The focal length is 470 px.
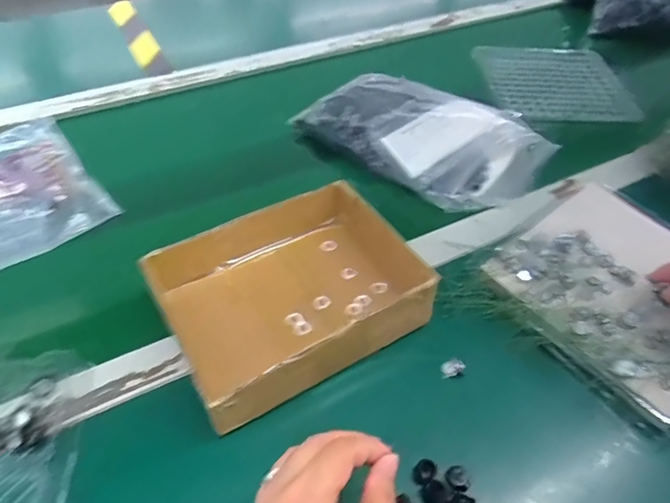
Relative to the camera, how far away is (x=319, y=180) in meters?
0.648

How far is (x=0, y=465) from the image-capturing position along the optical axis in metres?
0.338

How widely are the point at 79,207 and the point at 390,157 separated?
35.6 centimetres

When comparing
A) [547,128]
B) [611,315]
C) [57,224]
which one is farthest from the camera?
[547,128]

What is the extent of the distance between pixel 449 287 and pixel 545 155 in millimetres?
251

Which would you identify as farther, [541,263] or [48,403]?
[541,263]

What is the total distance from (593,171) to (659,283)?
0.258 m

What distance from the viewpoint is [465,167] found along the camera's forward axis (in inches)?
21.58

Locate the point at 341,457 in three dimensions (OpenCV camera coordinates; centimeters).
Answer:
(0.4, 10.8, 24.9)

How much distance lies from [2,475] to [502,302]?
416 millimetres

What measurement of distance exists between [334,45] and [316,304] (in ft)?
1.774

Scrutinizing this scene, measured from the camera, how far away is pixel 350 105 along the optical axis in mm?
597

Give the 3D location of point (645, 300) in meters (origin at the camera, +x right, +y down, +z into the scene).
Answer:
(0.275, 0.043, 0.419)

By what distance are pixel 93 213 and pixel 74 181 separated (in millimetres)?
49

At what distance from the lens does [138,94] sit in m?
0.692

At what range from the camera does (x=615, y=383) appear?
1.261 feet

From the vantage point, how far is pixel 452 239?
51.8cm

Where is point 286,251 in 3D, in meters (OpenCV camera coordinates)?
(-0.048, 0.000, 0.466)

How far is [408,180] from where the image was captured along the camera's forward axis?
1.802ft

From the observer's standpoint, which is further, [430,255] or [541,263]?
[430,255]

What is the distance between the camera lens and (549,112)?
0.757 meters

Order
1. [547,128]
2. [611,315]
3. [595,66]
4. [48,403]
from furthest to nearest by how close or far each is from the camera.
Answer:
1. [595,66]
2. [547,128]
3. [611,315]
4. [48,403]
